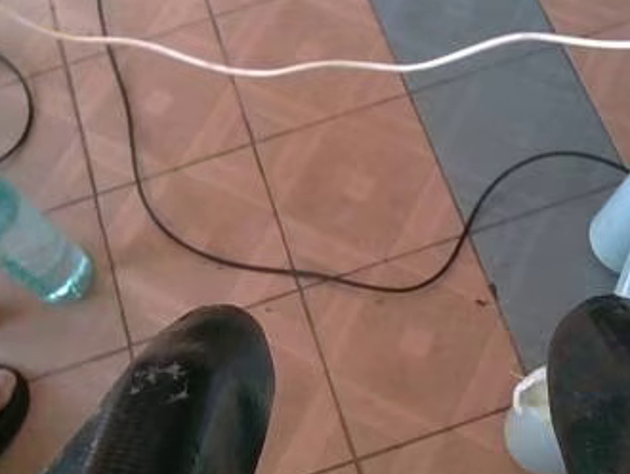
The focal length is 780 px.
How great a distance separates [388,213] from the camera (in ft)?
2.908

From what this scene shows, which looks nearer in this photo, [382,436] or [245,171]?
[382,436]

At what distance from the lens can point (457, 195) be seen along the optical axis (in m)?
0.886

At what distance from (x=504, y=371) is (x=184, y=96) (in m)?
0.506

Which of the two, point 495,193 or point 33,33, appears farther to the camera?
point 33,33

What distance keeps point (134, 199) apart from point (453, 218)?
373mm

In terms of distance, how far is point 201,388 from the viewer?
0.073 m

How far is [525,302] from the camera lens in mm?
831

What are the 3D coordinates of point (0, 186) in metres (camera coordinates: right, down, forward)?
(-0.291, -0.046, 0.741)

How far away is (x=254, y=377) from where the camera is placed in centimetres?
9.3

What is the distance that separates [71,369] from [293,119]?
38.5 cm

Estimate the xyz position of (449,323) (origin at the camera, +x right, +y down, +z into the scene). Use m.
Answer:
(0.145, 0.094, 0.829)

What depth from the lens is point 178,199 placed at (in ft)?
3.033

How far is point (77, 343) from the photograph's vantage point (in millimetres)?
872

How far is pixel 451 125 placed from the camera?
0.918 meters

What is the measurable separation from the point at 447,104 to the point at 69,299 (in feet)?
1.613

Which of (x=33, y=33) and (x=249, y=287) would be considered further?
(x=33, y=33)

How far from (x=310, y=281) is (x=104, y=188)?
0.277 metres

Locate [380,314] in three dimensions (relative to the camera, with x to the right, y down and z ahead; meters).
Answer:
(0.072, 0.085, 0.842)

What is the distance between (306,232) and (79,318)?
0.898 feet

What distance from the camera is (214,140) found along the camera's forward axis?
94.7 cm
